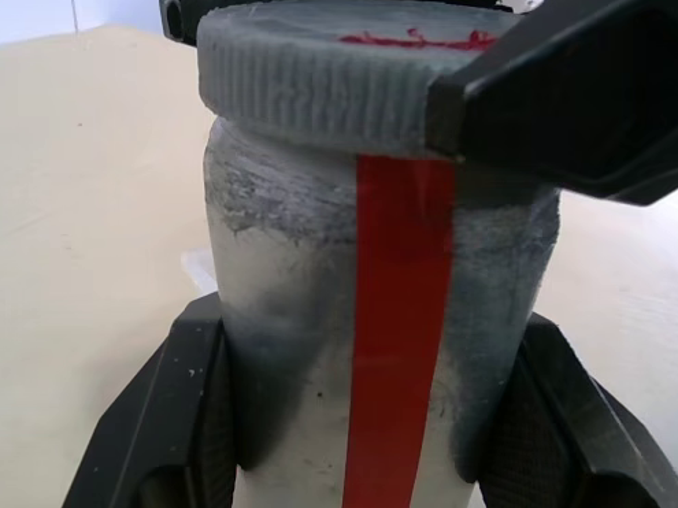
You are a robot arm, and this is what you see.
- What distance is there between the jar at (x=273, y=297) and the spot at (x=474, y=11)?
- about 0.049m
- Can you tell if the jar at (x=273, y=297) is more than 0.03m away from the camera? Answer yes or no.
- yes
- hey which is further back, the spot at (x=655, y=375) or the spot at (x=218, y=251)
- the spot at (x=655, y=375)
- Say how far the spot at (x=515, y=288) is from the spot at (x=163, y=369).
- about 0.043m
